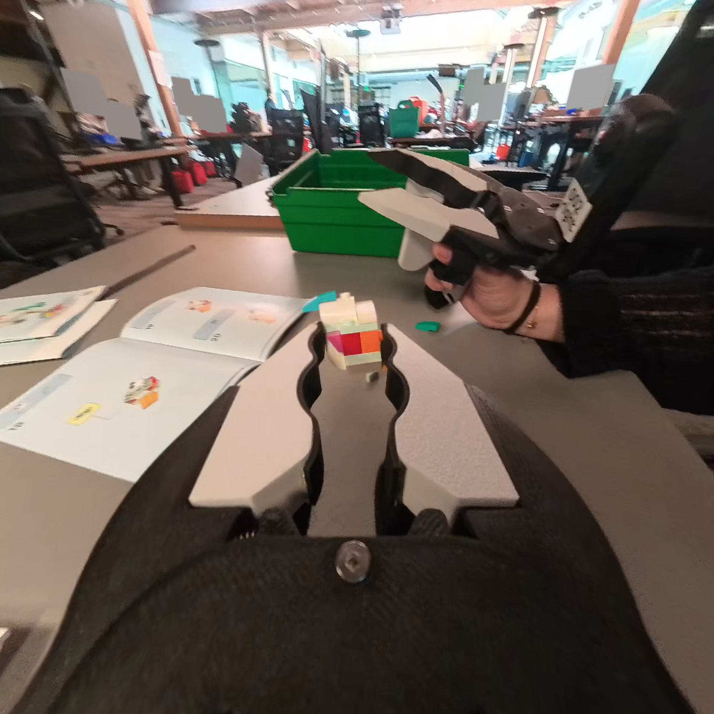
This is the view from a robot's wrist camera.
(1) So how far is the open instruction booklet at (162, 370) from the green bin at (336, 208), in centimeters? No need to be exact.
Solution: 31 cm
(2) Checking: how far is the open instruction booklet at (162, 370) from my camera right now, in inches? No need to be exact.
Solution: 10 in
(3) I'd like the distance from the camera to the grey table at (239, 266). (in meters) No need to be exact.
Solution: 0.46 m
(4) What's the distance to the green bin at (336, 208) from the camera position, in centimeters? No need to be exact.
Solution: 43 cm
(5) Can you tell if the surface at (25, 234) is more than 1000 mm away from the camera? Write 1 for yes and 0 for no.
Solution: 1
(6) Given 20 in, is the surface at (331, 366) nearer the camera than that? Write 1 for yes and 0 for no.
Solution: 1
